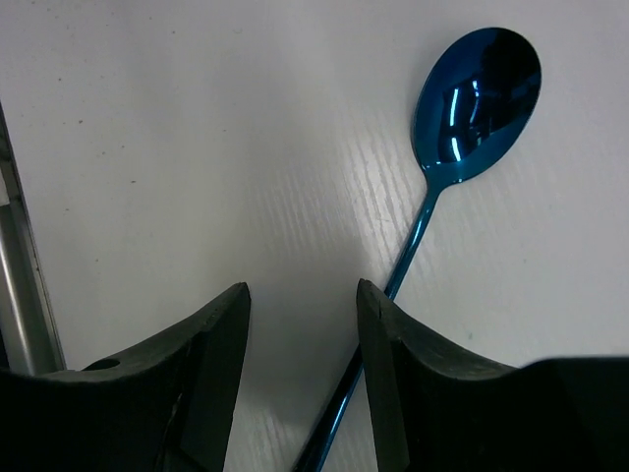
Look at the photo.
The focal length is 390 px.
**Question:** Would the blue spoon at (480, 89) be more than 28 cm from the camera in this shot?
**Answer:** No.

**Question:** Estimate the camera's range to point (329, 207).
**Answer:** 15.4 cm.

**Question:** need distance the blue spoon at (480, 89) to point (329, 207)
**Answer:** 6.8 cm.

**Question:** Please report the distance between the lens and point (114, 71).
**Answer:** 16.4 cm.

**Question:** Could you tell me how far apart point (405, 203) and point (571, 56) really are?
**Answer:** 8.5 cm.

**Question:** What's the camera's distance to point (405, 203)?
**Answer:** 15.1 cm.

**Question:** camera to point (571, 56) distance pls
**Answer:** 14.8 cm.

